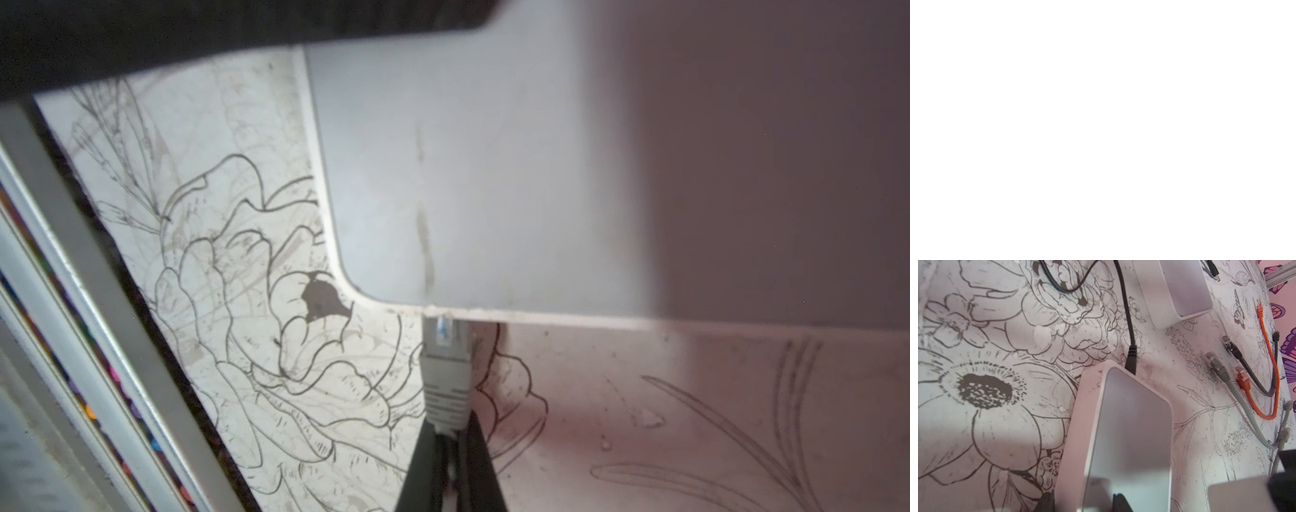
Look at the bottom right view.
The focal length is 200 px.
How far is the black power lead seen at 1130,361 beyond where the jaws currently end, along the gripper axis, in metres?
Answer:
About 0.081 m, forward only.
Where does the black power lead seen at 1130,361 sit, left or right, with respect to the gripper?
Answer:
I'm going with right.
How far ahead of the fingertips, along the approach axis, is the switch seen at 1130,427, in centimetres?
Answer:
Roughly 2.8 cm.
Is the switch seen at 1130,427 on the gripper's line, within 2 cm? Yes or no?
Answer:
no
